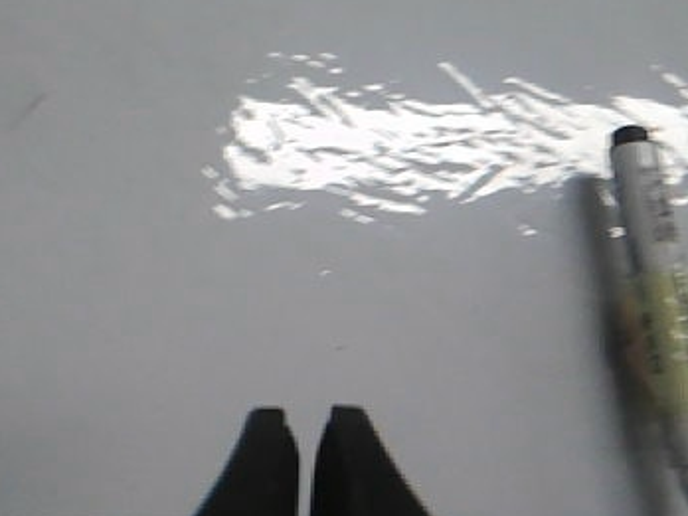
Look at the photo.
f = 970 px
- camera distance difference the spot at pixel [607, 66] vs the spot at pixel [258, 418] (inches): 9
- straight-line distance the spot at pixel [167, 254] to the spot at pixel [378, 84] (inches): 4
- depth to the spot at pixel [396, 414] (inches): 11
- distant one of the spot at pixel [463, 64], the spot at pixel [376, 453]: spot at pixel [463, 64]
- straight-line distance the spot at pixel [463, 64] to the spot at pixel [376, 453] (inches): 10
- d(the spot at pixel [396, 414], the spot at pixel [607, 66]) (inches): 6
